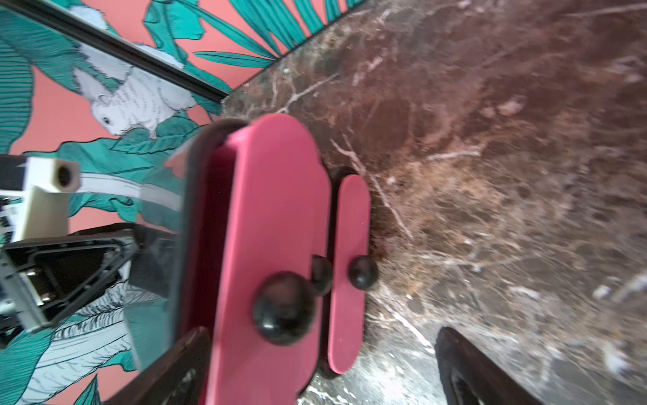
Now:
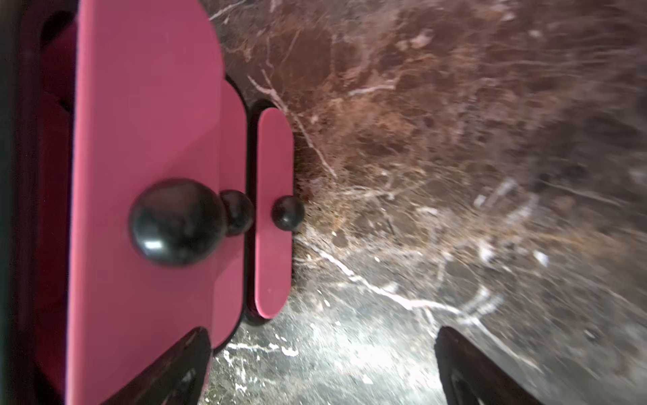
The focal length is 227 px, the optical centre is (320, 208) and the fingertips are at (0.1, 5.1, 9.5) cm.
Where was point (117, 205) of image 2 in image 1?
[244, 292]
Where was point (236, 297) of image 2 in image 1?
[313, 351]
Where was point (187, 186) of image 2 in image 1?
[291, 281]
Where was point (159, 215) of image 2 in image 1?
[272, 305]
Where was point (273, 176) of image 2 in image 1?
[351, 236]
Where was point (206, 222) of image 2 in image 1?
[303, 310]
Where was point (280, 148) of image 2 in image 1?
[357, 210]
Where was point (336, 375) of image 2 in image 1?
out of view
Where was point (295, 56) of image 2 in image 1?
[374, 122]
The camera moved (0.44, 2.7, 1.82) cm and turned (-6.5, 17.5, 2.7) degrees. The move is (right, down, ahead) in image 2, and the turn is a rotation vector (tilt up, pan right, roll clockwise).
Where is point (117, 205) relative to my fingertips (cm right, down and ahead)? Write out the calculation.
Match in image 1: (244, 292)
Lens distortion: small, but non-square pixels can throw off triangulation
Depth ≈ 7.7 cm
Right of the camera = (x - centre x) × depth / focal length = (117 - 320) × 7.7 / 227 = -6.9 cm
Down from the camera = (y - centre y) × depth / focal length = (205 - 208) × 7.7 / 227 = -0.1 cm
From the fingertips = (right, down, depth) - fingertips = (-6.9, -0.1, 7.7) - (0.1, 5.1, 9.5) = (-7.0, -5.2, -1.8) cm
Would closing now pinch that exact spot? no
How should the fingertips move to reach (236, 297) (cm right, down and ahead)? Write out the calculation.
Match in image 1: (313, 351)
Lens distortion: small, but non-square pixels can throw off triangulation
Depth ≈ 16.7 cm
Right of the camera ≈ -6.2 cm
Down from the camera ≈ 6.1 cm
From the fingertips = (right, down, depth) - fingertips = (-6.2, 6.1, 16.7) - (0.1, 5.1, 9.5) = (-6.3, 1.0, 7.2) cm
Would closing now pinch that exact spot? no
